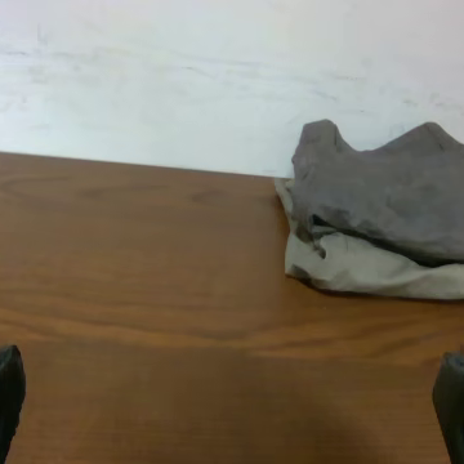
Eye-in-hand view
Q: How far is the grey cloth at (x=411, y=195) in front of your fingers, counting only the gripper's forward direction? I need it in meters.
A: approximately 0.350 meters
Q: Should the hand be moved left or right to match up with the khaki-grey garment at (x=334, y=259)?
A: right
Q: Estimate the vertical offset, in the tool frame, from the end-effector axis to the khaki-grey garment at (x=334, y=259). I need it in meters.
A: down by 0.102 meters
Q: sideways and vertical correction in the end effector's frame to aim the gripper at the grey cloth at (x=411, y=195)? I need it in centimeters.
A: right by 19.2 centimeters, then down by 8.0 centimeters
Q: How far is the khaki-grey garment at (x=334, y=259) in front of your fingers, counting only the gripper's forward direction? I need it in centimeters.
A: approximately 24.7 centimeters
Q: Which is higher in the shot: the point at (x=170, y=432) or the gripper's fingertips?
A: the gripper's fingertips
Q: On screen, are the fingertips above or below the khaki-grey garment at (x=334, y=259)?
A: below
